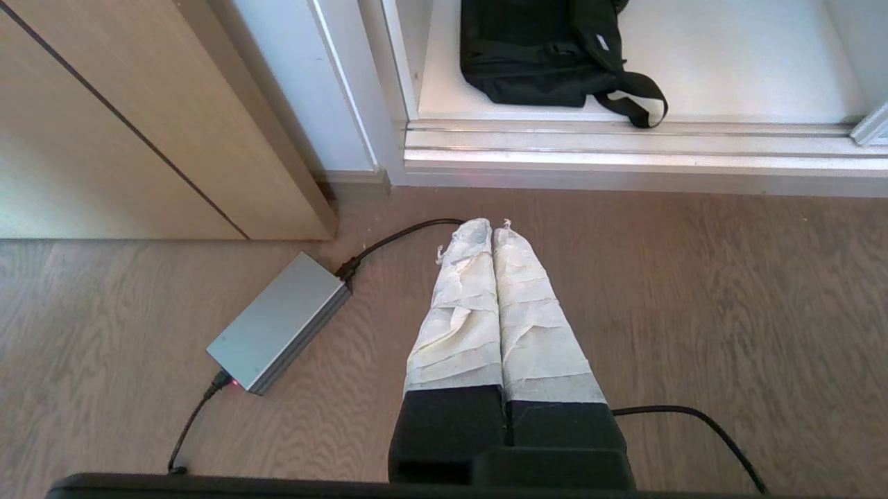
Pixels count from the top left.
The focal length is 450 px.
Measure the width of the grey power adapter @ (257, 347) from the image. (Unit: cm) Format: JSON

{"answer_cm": 11.2}

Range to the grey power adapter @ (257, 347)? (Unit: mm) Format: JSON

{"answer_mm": 702}

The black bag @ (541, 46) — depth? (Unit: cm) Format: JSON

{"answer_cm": 76.8}

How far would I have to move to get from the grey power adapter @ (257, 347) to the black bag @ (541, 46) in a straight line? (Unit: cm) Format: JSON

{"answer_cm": 68.4}

